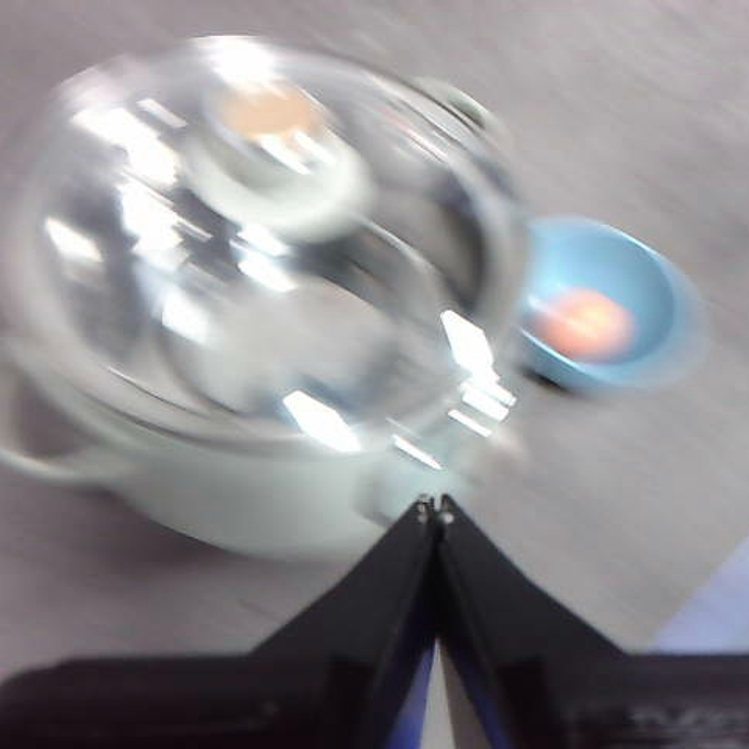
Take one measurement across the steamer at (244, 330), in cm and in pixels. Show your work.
Actual size ≈ 26.5 cm
Endpoints: (199, 538), (305, 51)
Size in the image = sqrt((305 - 199)^2 + (538 - 51)^2) = 498 px
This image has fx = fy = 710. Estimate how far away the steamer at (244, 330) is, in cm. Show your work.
Depth = focal length * actual size / size in the image = 710 * 26.5 / 498 = 37.8 cm
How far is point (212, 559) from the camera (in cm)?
39.5
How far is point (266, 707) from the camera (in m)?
0.053
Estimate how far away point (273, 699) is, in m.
0.053
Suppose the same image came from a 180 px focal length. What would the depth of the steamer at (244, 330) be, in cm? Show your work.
Depth = focal length * actual size / size in the image = 180 * 26.5 / 498 = 9.6 cm
